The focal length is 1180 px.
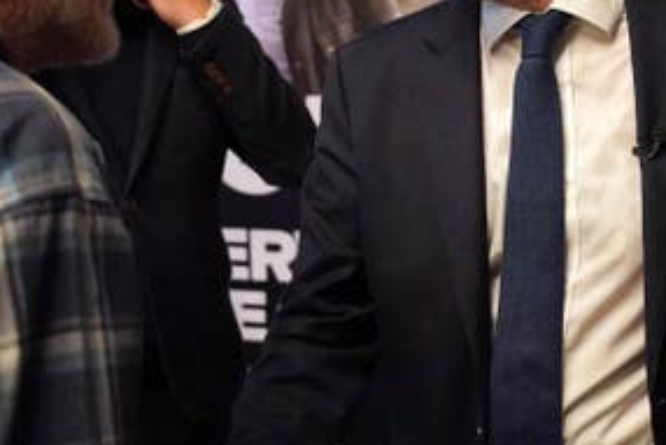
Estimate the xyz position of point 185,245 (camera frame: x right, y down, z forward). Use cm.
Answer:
(-24, 4, 198)

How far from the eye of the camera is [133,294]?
875 millimetres

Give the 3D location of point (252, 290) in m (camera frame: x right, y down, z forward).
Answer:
(-0.23, 0.19, 3.44)

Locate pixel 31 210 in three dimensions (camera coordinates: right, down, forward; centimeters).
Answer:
(-20, -1, 79)

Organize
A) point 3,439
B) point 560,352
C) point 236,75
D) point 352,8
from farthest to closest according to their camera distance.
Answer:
point 352,8 > point 236,75 > point 560,352 > point 3,439

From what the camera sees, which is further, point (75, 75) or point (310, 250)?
point (75, 75)

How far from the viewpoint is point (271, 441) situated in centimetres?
143

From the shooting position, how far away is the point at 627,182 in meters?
1.41

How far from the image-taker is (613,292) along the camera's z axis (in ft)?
4.58

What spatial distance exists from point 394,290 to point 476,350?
0.42 ft

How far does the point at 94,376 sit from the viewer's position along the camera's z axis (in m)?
0.83

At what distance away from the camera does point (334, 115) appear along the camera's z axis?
5.12ft

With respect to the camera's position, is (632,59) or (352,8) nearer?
(632,59)

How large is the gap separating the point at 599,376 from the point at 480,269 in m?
0.19

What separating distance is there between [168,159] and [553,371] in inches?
33.3

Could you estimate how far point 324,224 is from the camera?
154 centimetres

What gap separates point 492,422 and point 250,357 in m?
2.22

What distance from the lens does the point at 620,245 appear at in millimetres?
1397

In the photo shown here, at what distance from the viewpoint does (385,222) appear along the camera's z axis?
1466 millimetres

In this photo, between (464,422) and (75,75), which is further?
(75,75)

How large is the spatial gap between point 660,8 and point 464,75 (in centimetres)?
27

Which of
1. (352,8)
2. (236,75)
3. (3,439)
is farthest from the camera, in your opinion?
(352,8)

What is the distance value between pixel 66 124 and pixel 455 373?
2.40ft
